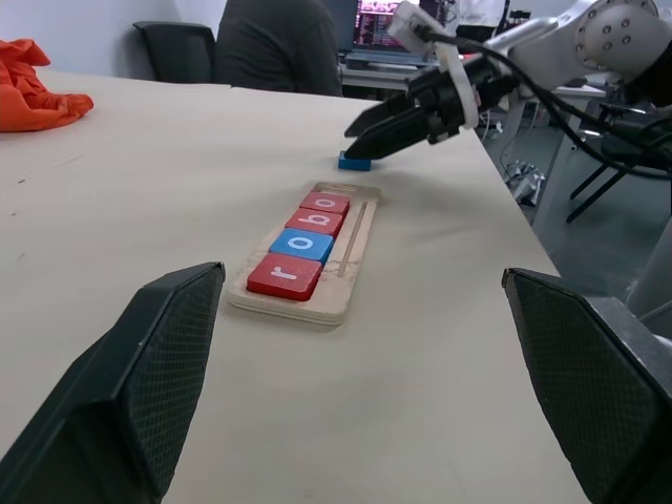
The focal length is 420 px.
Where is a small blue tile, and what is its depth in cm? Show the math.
Position in the image: (295, 242)
Edge pixels: (277, 238), (330, 250)
Apparent size = sqrt((330 - 277)**2 + (250 - 238)**2) = 54 px
Physical size ~ 3.1 cm
Distance from the camera = focal length * physical size / apparent size = 420 * 3.1 / 54 = 24.1 cm
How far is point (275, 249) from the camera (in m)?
0.228
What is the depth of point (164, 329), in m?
0.068
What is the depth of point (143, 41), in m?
1.128
